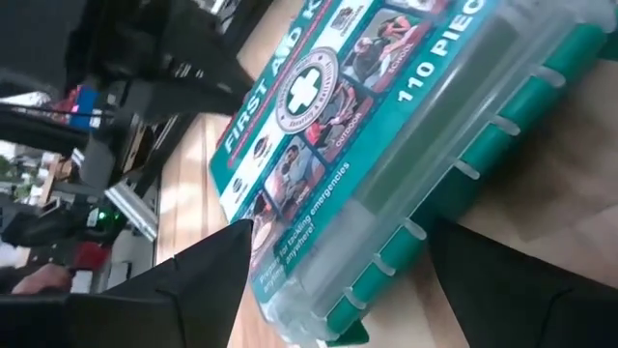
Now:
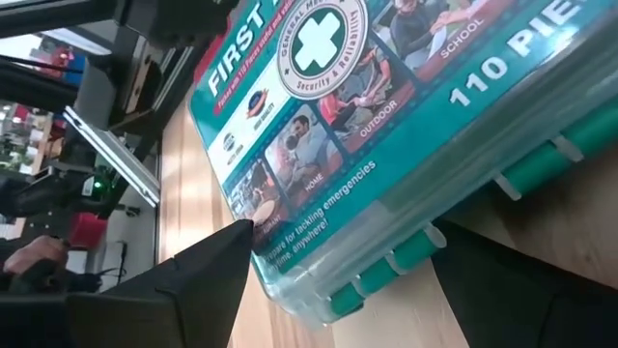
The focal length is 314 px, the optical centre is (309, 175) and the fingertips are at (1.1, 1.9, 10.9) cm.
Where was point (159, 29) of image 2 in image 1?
[151, 114]
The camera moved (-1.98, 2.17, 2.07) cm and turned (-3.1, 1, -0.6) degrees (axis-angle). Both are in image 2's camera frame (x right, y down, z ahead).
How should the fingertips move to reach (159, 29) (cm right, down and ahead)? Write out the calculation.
Same point in image 1: (151, 114)
Lens distortion: small
Without the rotation = (151, 114) rotated by (3.1, -1, 0.6) degrees = (143, 94)
Shift in y = 94 - 29 = 65 px
Pixels from centre = 94 - 175 = -81 px
Depth = (focal length · move down - pixels from centre · move ahead) / shift = (314 · 2.17 - (-81) · 2.07) / 65 = (681.38 - (-167.67)) / 65 = 849.05 / 65 = 13.1 cm
Right of the camera = (x - centre x) · depth / focal length = (159 - 309) · 13.1 / 314 = -6.3 cm
Down from the camera = (y - centre y) · depth / focal length = (29 - 175) · 13.1 / 314 = -6.1 cm
Offset = (right, down, depth) - fingertips = (-6.3, -6.1, 13.1) - (1.1, 1.9, 10.9) = (-7.4, -8.0, 2.2) cm
Between the fingers? no
